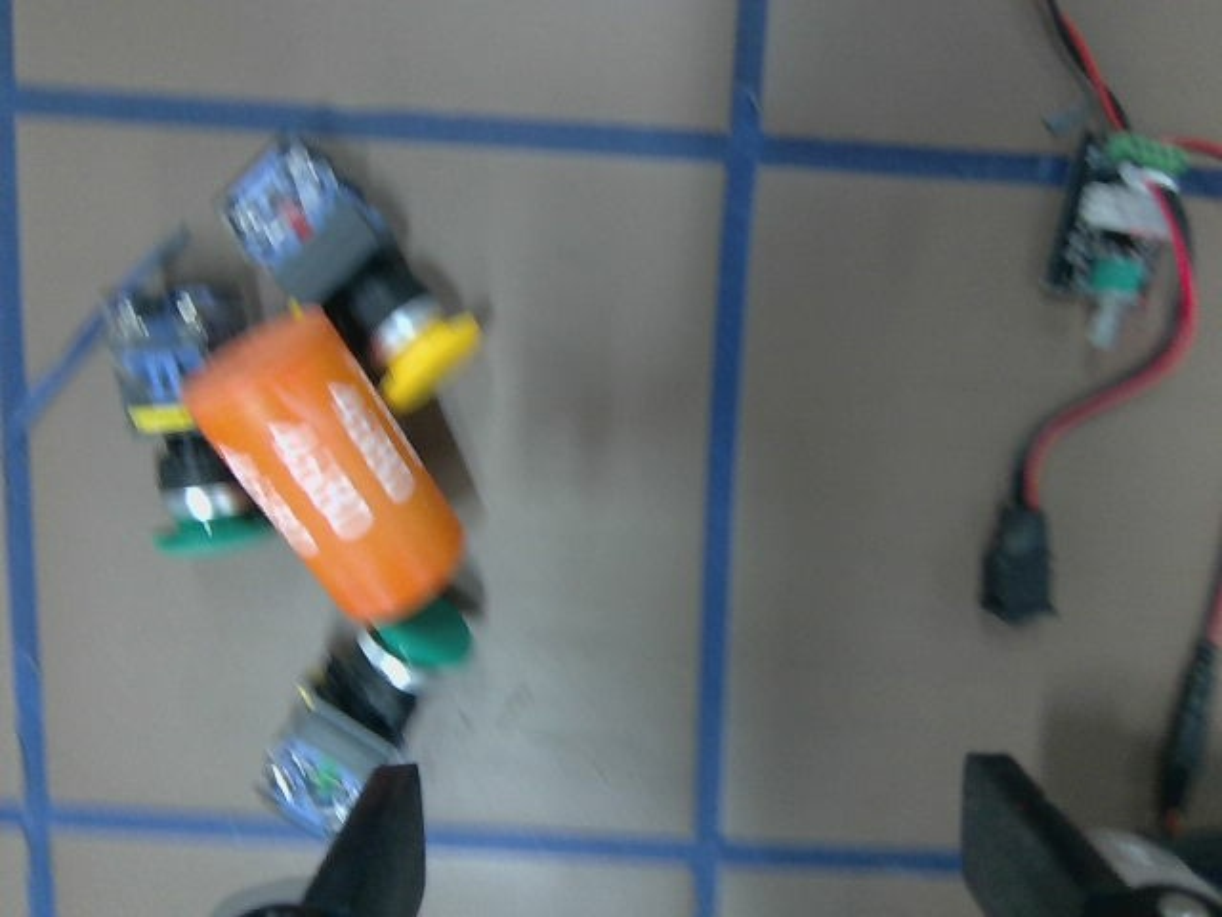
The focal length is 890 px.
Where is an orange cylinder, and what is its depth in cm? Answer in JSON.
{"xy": [281, 400], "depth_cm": 23.1}
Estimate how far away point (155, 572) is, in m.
0.31
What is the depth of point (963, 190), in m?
0.29
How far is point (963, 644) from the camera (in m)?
0.31
